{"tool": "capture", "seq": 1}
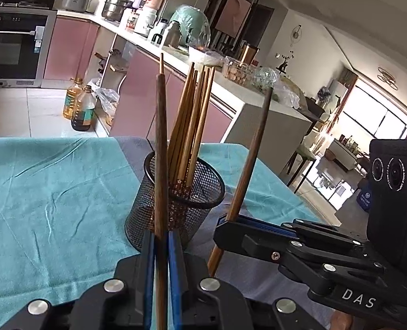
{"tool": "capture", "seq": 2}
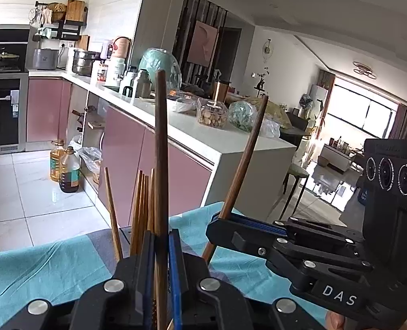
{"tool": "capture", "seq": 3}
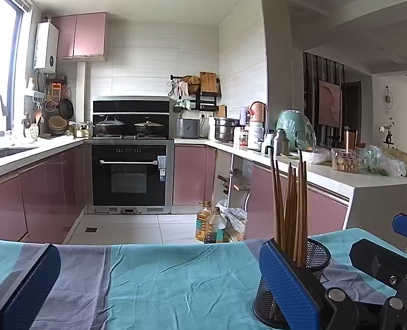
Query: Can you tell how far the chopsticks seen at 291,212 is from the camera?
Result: Approx. 33 cm.
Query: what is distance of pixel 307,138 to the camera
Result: Approx. 172 cm.
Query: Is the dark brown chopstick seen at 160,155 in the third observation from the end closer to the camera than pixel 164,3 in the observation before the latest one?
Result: Yes.
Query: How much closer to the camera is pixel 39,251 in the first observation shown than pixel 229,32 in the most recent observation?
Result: 236 cm.
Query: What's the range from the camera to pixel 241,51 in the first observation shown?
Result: Approx. 125 cm.
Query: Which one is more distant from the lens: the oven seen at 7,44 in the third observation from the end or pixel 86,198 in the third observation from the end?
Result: The oven seen at 7,44 in the third observation from the end.
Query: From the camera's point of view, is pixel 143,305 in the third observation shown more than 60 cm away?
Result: No.
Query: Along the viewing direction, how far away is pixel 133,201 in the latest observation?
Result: Approx. 245 cm.
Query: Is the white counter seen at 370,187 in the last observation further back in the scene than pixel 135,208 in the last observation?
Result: No.
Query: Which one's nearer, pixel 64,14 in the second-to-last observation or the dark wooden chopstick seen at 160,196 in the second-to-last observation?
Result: The dark wooden chopstick seen at 160,196 in the second-to-last observation.
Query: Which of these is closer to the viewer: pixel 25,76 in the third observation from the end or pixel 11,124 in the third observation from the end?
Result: Pixel 11,124 in the third observation from the end.
